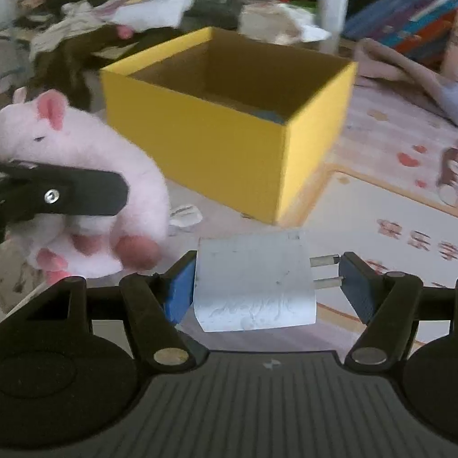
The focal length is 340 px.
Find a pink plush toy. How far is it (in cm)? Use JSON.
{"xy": [44, 131], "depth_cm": 11.4}
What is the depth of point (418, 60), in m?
0.705
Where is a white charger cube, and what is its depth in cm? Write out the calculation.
Location: (254, 282)
Edges: (194, 287), (311, 276)
Apparent span = √((311 - 194)² + (287 - 276)²) = 118 px
Physical span ≈ 4.4 cm
Distance = focal length · physical span / apparent span = 340 · 4.4 / 118 = 12.7 cm
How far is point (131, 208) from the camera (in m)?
0.142
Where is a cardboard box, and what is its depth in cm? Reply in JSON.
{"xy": [236, 119], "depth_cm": 28.7}
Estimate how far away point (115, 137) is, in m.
0.148
